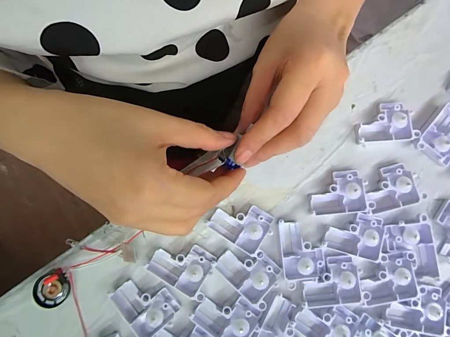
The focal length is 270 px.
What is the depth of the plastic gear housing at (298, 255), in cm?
22.1
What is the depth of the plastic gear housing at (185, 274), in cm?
21.9
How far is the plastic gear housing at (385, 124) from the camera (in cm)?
23.9
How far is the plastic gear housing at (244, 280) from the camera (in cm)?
21.9
